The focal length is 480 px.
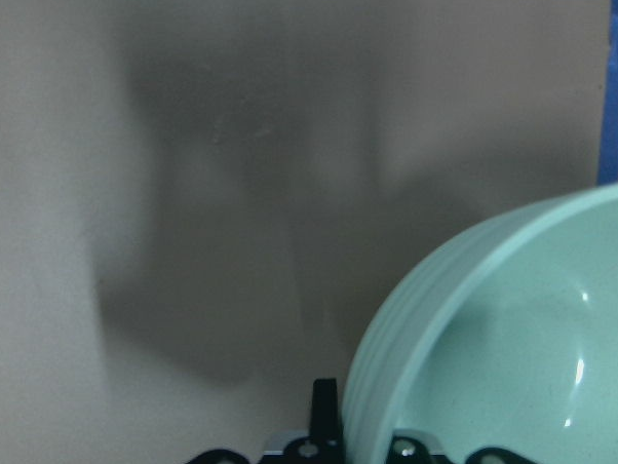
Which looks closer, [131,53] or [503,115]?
[131,53]

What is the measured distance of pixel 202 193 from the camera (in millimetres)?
162

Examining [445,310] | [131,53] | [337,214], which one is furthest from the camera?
[337,214]

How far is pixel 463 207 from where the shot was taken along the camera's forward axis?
17.9 cm

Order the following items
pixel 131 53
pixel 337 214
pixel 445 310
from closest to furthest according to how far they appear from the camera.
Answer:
1. pixel 445 310
2. pixel 131 53
3. pixel 337 214

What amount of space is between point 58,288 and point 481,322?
0.485ft

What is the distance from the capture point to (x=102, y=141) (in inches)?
6.02

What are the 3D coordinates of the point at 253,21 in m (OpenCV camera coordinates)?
(-0.018, -0.067, 0.153)

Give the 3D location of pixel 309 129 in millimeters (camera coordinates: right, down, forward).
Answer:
(0, -35, 164)

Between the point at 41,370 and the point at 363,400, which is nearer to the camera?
the point at 363,400

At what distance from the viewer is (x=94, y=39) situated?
146mm

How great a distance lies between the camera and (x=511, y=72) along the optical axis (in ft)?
0.567

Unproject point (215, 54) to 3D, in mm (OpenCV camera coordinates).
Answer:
(-30, -56, 153)

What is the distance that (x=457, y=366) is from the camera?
17.6cm

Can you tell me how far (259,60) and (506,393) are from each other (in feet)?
0.489

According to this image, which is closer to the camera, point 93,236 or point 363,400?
point 363,400

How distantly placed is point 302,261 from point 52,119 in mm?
92

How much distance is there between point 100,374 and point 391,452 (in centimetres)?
10.9

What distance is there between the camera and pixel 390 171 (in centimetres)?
17.2

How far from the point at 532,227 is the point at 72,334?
14.9 centimetres

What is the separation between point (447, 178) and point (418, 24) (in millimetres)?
54

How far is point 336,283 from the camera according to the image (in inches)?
6.91

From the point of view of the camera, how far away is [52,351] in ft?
0.538
